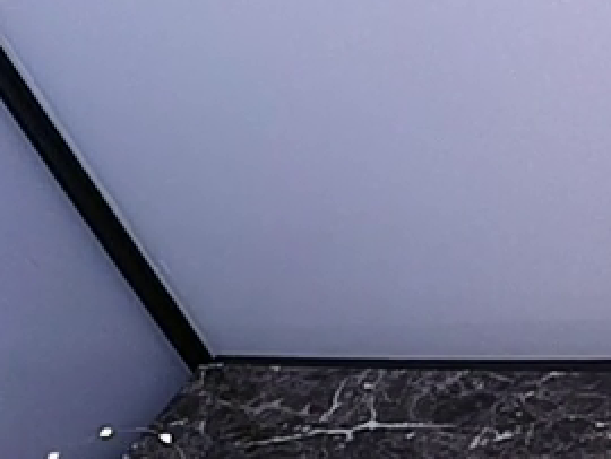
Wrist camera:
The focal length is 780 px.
Input: depth check: the spot at pixel column 392, row 44 beyond the spot at pixel column 270, row 200?
Output: no
Input: depth check: the spot at pixel column 247, row 446 beyond the spot at pixel column 483, row 14?
Output: yes
Input: depth check: the spot at pixel column 530, row 44 beyond the spot at pixel column 265, row 5?
Output: no
Input: distance camera the spot at pixel column 100, row 245
Answer in a sentence.
Output: From the lens, the spot at pixel column 100, row 245 is about 1060 millimeters away.
Input: Please estimate how far the spot at pixel column 483, row 14 lies from the spot at pixel column 530, row 44. Answer in a sentence.
Output: The Euclidean distance from the spot at pixel column 483, row 14 to the spot at pixel column 530, row 44 measures 45 millimeters.
Input: What's the straight distance from the spot at pixel column 100, row 245 over to the spot at pixel column 392, row 44? Answer in a sentence.
Output: The direct distance between the spot at pixel column 100, row 245 and the spot at pixel column 392, row 44 works out to 566 millimeters.
Input: Checking: how far is the spot at pixel column 270, row 200 from the spot at pixel column 247, row 446? Answer in a sentence.
Output: The segment joining the spot at pixel column 270, row 200 and the spot at pixel column 247, row 446 has a length of 286 millimeters.
